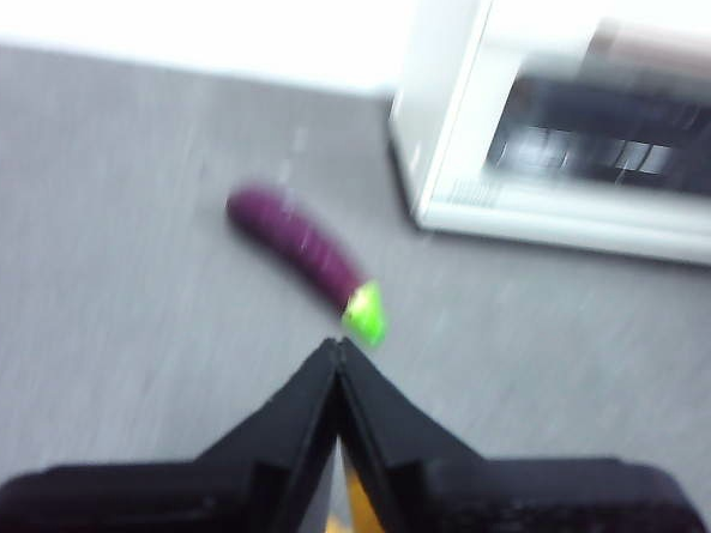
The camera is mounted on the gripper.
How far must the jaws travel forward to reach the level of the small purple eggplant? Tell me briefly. Still 24.8 cm.
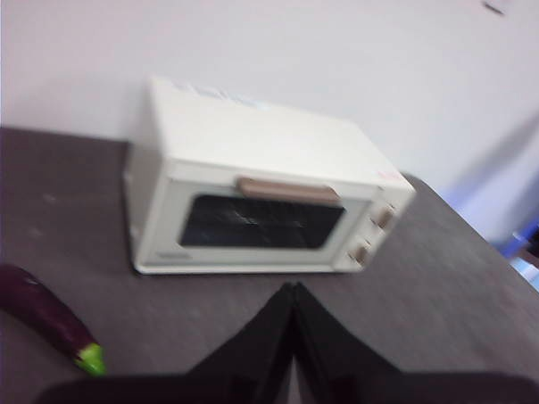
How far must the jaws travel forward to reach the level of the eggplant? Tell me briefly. Still 24.0 cm.
